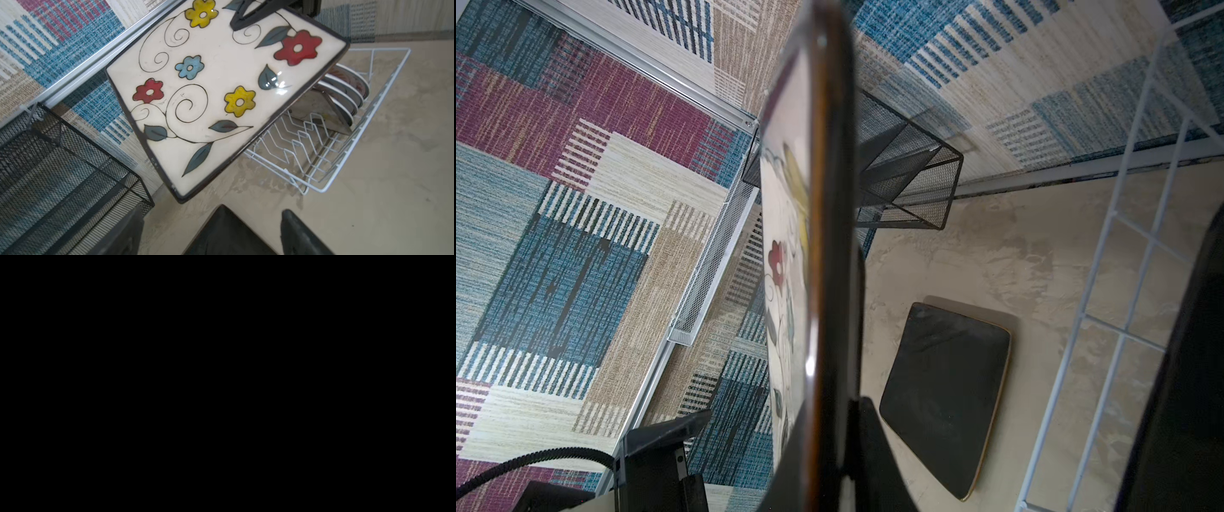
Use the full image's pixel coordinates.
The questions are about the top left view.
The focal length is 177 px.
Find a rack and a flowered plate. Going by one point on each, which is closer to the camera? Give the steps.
Rack: pixel (309, 153), depth ≈ 41.8 cm
Flowered plate: pixel (213, 89), depth ≈ 18.9 cm
Compare the depths: 18.9 < 41.8
Answer: flowered plate
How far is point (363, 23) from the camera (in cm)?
59.2
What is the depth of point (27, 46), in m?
0.339
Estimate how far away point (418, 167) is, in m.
0.309
